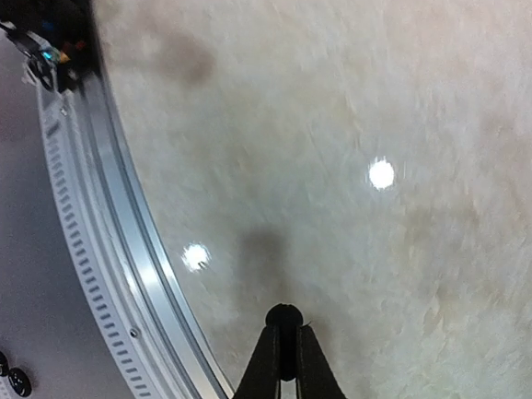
Counting only the direction the gripper points, the metal rail at pixel [98, 224] is ahead of the jaw tips by 189 mm.
To center on the metal rail at pixel [98, 224], the arm must translate left.
In gripper coordinates, the offset from the fingertips to the small black earbud at pixel [283, 318] is 1 mm to the left, 4 mm up and 6 mm forward.
